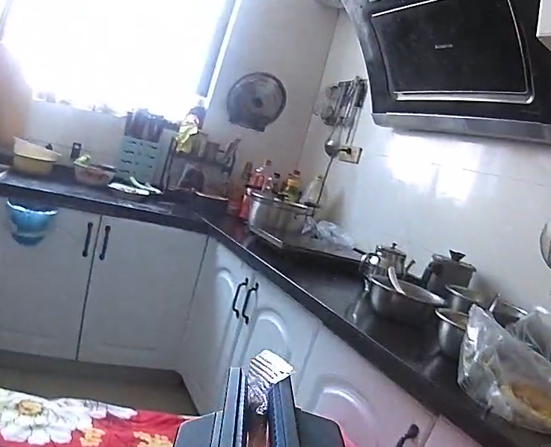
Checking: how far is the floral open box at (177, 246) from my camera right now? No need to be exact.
The camera can't see the floral open box from here.
